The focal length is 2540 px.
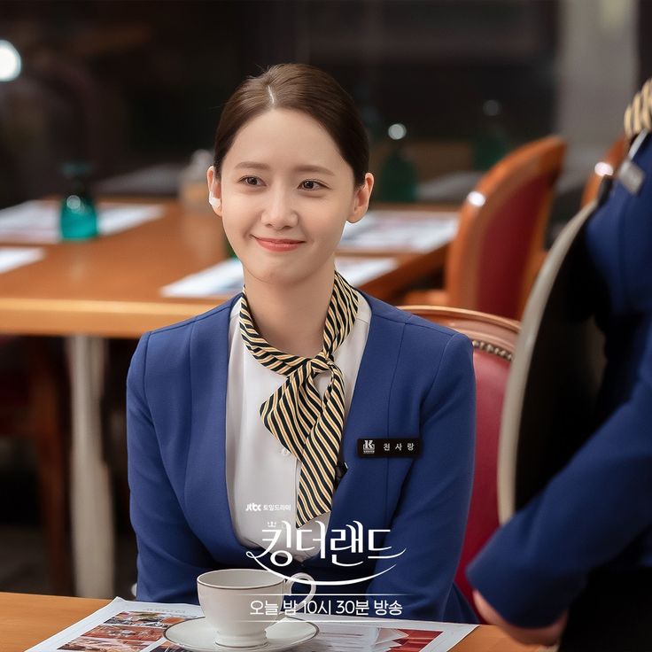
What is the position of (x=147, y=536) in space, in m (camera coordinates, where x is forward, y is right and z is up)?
(2.51, -0.18, -0.21)

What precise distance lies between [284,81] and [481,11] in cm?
515

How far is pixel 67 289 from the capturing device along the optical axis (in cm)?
513

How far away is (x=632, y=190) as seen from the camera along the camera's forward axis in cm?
174

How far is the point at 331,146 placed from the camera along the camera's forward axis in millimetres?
2309

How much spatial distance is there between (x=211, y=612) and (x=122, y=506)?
462cm

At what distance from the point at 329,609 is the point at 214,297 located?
8.48 ft

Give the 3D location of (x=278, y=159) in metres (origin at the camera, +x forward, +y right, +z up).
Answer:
(2.26, -0.04, 0.15)

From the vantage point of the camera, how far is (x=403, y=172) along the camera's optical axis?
769 cm

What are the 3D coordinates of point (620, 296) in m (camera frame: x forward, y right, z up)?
(1.75, 0.20, 0.02)

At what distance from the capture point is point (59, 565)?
223 inches

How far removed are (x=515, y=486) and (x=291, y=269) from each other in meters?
0.70

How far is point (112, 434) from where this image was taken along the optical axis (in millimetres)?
5211

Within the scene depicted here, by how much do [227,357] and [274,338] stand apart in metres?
0.05

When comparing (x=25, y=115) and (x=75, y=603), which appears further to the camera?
(x=25, y=115)

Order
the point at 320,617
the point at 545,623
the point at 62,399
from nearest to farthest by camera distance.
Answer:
1. the point at 545,623
2. the point at 320,617
3. the point at 62,399

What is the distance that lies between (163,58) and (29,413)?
238 cm

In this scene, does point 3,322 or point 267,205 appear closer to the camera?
point 267,205

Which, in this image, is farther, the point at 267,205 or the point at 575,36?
the point at 575,36

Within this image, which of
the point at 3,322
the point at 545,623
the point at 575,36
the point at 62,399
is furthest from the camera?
the point at 575,36

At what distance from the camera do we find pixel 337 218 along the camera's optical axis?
2.32 m

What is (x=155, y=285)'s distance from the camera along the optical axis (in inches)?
203

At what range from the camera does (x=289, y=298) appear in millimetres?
2412
